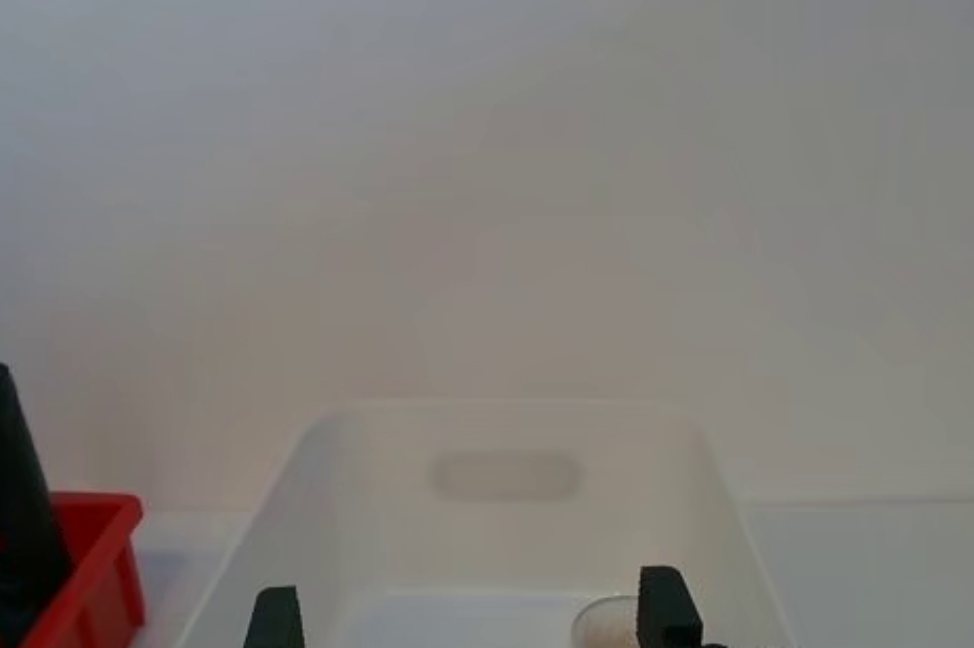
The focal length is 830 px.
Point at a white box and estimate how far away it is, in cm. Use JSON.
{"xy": [446, 531], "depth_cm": 44.9}
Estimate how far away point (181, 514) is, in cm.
55.8
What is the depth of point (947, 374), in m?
0.489
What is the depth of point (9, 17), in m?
0.443
